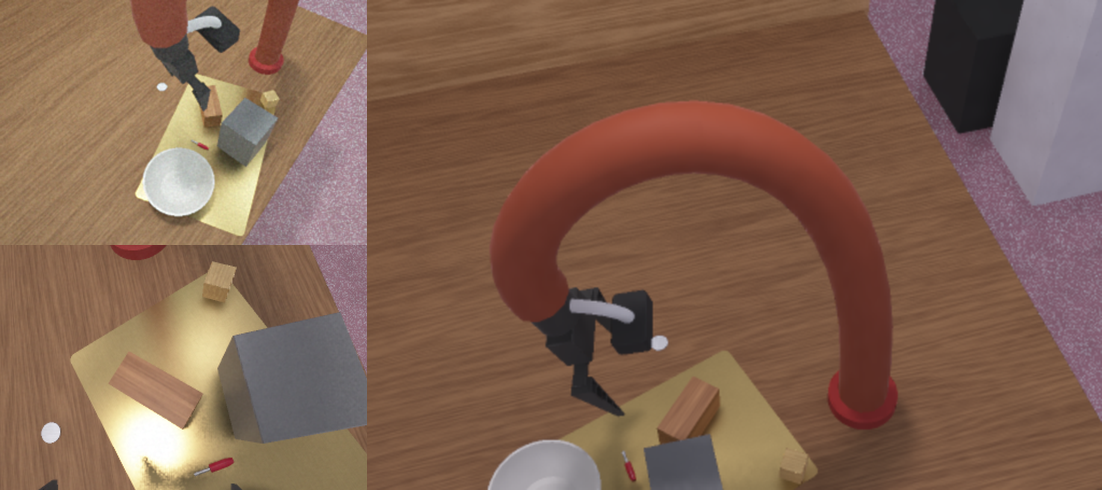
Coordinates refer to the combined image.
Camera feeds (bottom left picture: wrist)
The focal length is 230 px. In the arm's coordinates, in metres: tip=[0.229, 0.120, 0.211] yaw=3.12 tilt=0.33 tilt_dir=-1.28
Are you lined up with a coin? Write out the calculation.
Coin: pixel (51, 432)
Going straight down, the gripper lands at: (166, 459)
Offset right in the picture ≈ -0.136 m
Offset up in the picture ≈ 0.027 m
Picture right, in the arm's axes = (cos(yaw), sin(yaw)) = (cos(3.12), sin(3.12)) = (-1.000, 0.022)
Picture up, in the arm's axes = (-sin(yaw), cos(yaw)) = (-0.022, -1.000)
Move = offset right × picture right + offset up × picture up = -0.136 × (-1.000, 0.022) + 0.027 × (-0.022, -1.000) = (0.135, -0.030) m
Goal = tip + move = (0.229, 0.120) + (0.135, -0.030) = (0.364, 0.090) m
Distance to move = √(0.135² + (-0.030)²) = 0.138 m
Lined up (within 0.02 m)? 0.138 ≥ 0.02, so no
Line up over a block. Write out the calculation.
Block: pixel (156, 390)
Going straight down, the gripper lands at: (166, 459)
Offset right in the picture ≈ -0.005 m
Offset up in the picture ≈ 0.069 m
Picture right, in the arm's axes = (cos(yaw), sin(yaw)) = (cos(3.12), sin(3.12)) = (-1.000, 0.022)
Picture up, in the arm's axes = (-sin(yaw), cos(yaw)) = (-0.022, -1.000)
Move = offset right × picture right + offset up × picture up = -0.005 × (-1.000, 0.022) + 0.069 × (-0.022, -1.000) = (0.003, -0.069) m
Goal = tip + move = (0.229, 0.120) + (0.003, -0.069) = (0.232, 0.051) m
Distance to move = √(0.003² + (-0.069)²) = 0.069 m
Already lined up (within 0.02 m)? 0.069 ≥ 0.02, so no
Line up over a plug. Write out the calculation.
Plug: pixel (217, 466)
Going straight down, the gripper lands at: (166, 459)
Offset right in the picture ≈ 0.053 m
Offset up in the picture ≈ -0.005 m
Picture right, in the arm's axes = (cos(yaw), sin(yaw)) = (cos(3.12), sin(3.12)) = (-1.000, 0.022)
Picture up, in the arm's axes = (-sin(yaw), cos(yaw)) = (-0.022, -1.000)
Move = offset right × picture right + offset up × picture up = 0.053 × (-1.000, 0.022) + (-0.005) × (-0.022, -1.000) = (-0.053, 0.006) m
Goal = tip + move = (0.229, 0.120) + (-0.053, 0.006) = (0.176, 0.126) m
Distance to move = √((-0.053)² + 0.006²) = 0.053 m
Already lined up (within 0.02 m)? 0.053 ≥ 0.02, so no
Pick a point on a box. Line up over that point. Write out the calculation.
Box: pixel (295, 381)
Going straight down, the gripper lands at: (166, 459)
Offset right in the picture ≈ 0.099 m
Offset up in the picture ≈ 0.065 m
Picture right, in the arm's axes = (cos(yaw), sin(yaw)) = (cos(3.12), sin(3.12)) = (-1.000, 0.022)
Picture up, in the arm's axes = (-sin(yaw), cos(yaw)) = (-0.022, -1.000)
Move = offset right × picture right + offset up × picture up = 0.099 × (-1.000, 0.022) + 0.065 × (-0.022, -1.000) = (-0.100, -0.063) m
Goal = tip + move = (0.229, 0.120) + (-0.100, -0.063) = (0.129, 0.057) m
Distance to move = √((-0.100)² + (-0.063)²) = 0.118 m
Already lined up (within 0.02 m)? 0.118 ≥ 0.02, so no
